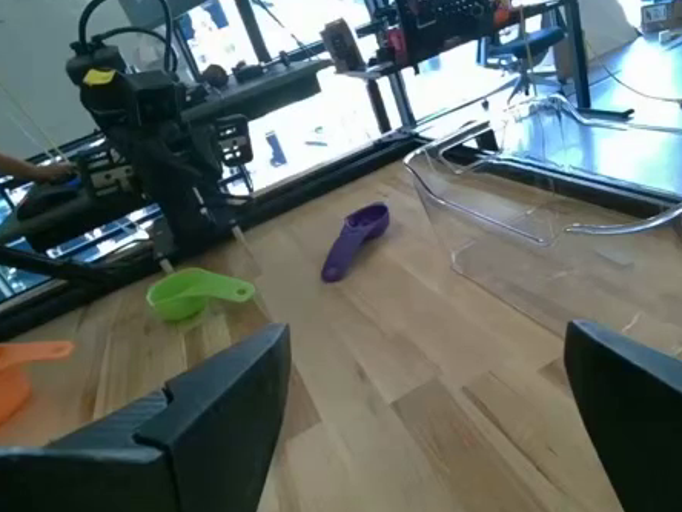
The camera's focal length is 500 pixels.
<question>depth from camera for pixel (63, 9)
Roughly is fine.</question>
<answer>3034 mm</answer>
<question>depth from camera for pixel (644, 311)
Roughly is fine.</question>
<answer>321 mm</answer>
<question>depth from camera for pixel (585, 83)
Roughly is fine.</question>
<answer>3107 mm</answer>
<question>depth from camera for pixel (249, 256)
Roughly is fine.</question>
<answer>659 mm</answer>
